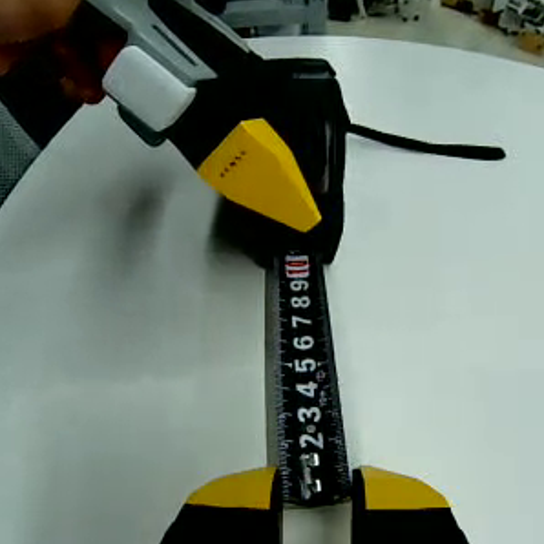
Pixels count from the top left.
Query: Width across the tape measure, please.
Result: approximately 0.9 inches
